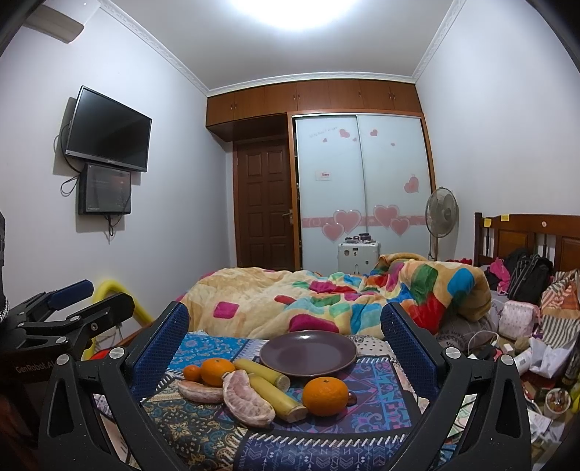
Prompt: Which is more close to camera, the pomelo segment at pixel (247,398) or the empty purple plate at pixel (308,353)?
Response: pomelo segment

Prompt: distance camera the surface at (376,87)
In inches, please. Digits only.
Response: 82.0

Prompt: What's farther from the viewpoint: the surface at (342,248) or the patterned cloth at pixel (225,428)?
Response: surface at (342,248)

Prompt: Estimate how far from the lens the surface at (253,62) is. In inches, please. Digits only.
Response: 74.7

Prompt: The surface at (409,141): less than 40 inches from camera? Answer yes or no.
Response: No

